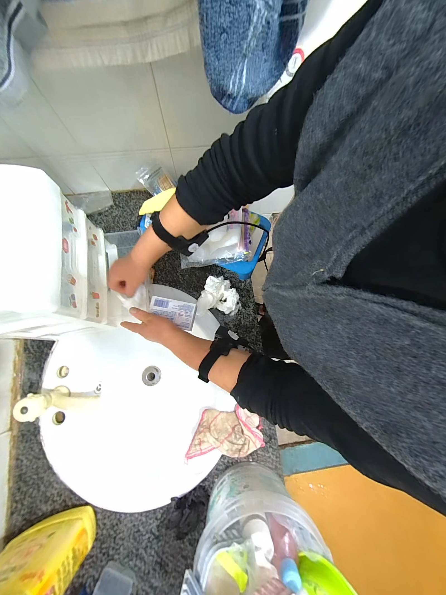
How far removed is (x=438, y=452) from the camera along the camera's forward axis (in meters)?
0.12

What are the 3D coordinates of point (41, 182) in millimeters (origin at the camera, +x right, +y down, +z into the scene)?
(-307, -194, 325)

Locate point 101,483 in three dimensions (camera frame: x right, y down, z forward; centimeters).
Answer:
(-27.3, 41.8, 43.3)

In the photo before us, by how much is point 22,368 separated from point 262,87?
2.396ft

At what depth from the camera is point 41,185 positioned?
0.33 m

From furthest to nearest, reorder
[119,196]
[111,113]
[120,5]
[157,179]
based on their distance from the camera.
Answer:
[119,196] → [157,179] → [111,113] → [120,5]

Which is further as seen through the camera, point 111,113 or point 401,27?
point 111,113

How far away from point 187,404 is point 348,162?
59.4cm

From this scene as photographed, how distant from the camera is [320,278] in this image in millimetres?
175

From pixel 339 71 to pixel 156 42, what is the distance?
0.777ft

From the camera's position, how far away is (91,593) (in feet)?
1.22

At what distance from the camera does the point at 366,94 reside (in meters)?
0.13

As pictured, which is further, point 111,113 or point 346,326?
point 111,113

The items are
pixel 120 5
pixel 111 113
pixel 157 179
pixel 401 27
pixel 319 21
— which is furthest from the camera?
pixel 157 179

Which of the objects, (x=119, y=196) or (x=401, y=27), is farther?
(x=119, y=196)

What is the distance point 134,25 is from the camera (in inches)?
8.43

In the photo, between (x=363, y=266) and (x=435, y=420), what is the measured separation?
10.8cm

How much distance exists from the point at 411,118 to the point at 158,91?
47.6 cm

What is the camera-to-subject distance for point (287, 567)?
0.29 m

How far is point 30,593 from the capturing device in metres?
0.26

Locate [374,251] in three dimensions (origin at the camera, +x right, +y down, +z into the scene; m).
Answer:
(0.113, -0.034, 0.143)

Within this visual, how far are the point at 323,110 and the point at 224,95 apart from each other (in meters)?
0.15

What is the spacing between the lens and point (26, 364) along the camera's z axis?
18.59 inches
